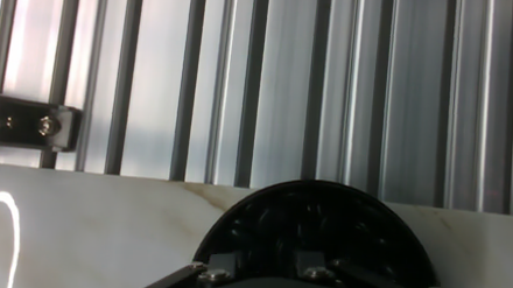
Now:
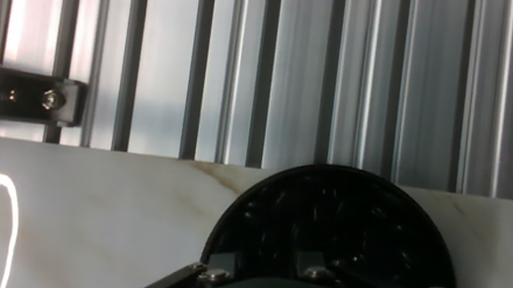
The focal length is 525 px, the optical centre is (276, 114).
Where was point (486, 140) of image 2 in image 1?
[470, 155]
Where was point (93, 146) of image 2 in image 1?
[87, 170]
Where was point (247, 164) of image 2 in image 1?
[236, 185]
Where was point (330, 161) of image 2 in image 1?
[317, 179]
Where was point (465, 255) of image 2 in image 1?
[454, 270]
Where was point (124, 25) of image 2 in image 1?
[116, 53]
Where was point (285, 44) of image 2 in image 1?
[270, 67]
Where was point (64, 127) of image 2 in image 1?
[59, 152]
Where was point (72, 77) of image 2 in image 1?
[68, 104]
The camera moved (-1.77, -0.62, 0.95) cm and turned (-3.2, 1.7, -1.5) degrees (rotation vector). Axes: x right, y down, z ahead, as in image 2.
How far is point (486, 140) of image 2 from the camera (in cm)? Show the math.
Match in image 1: (470, 155)
Lens distortion: small
Corrected for the turn = (470, 155) rotated by (3.2, -1.7, 1.5) degrees = (451, 130)
Shift in x = 451 - 486 = -35 px
Pixels from centre = 451 - 276 = 175 px
Depth = (focal length × move right - pixels from centre × move ahead) / shift = (525 × (-1.77) - 175 × 0.95) / (-35) = (-929.25 - 166.25) / (-35) = -1095.5 / (-35) = 31.3 cm
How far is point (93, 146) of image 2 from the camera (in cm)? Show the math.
Match in image 1: (87, 170)
Lens distortion: small
Corrected for the turn = (87, 170) rotated by (3.2, -1.7, 1.5) degrees = (69, 136)
Shift in x = 69 - 93 = -24 px
Pixels from centre = 69 - 276 = -207 px
Depth = (focal length × move right - pixels from centre × move ahead) / shift = (525 × (-1.77) - (-207) × 0.95) / (-24) = (-929.25 - (-196.65)) / (-24) = -732.6 / (-24) = 30.5 cm
